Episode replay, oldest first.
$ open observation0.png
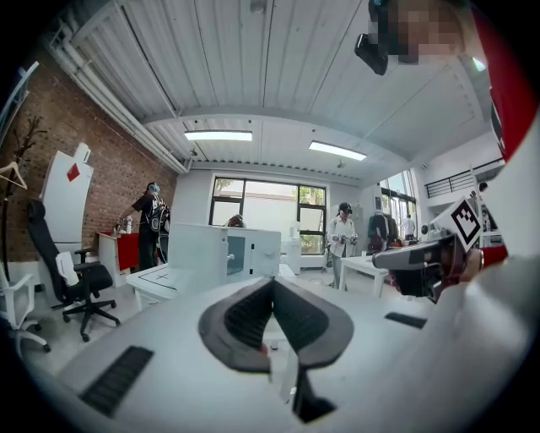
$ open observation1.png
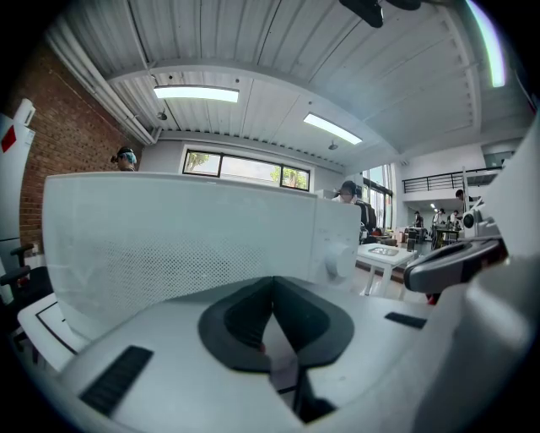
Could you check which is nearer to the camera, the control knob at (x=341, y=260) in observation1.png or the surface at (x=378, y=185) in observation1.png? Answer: The control knob at (x=341, y=260) in observation1.png.
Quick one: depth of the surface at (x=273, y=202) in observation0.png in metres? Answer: 3.69 m.
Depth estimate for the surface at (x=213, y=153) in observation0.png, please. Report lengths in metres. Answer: 2.87 m.
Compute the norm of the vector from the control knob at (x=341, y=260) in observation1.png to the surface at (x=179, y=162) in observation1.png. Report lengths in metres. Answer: 3.37 m.
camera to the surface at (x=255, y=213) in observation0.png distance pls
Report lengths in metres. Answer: 3.59 m.
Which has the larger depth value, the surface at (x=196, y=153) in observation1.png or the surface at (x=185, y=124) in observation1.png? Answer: The surface at (x=196, y=153) in observation1.png.
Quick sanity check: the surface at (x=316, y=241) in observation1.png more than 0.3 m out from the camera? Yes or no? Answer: No.
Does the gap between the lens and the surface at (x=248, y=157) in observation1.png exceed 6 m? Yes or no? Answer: No.
